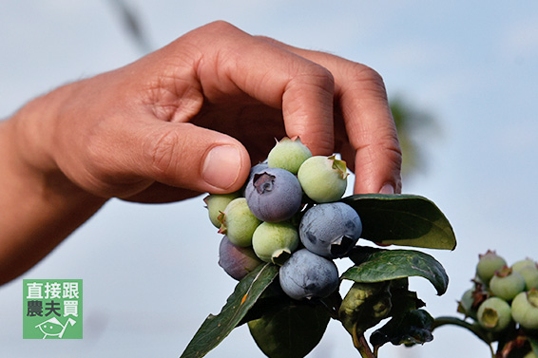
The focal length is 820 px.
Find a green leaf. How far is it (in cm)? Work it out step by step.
Pixel: (403, 220)
Edge pixels: (342, 200), (454, 235)
Apparent size = √((454 - 342)² + (235 - 200)²) = 117 px
Real size ≈ 3.4 cm
Distance from the camera = focal length × real size / apparent size = 820 × 3.4 / 117 = 23.8 cm
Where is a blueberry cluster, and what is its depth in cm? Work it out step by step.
Pixel: (288, 219)
Edge pixels: (282, 290), (299, 140)
Apparent size = √((299 - 282)² + (290 - 140)²) = 151 px
Real size ≈ 4.3 cm
Distance from the camera = focal length × real size / apparent size = 820 × 4.3 / 151 = 23.4 cm
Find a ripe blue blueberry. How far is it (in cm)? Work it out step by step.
Pixel: (330, 229)
Edge pixels: (299, 235), (361, 224)
Apparent size = √((361 - 299)² + (235 - 224)²) = 63 px
Real size ≈ 1.7 cm
Distance from the camera = focal length × real size / apparent size = 820 × 1.7 / 63 = 22.1 cm
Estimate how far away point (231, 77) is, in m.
0.360
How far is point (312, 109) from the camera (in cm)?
33.1
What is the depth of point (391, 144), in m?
0.361
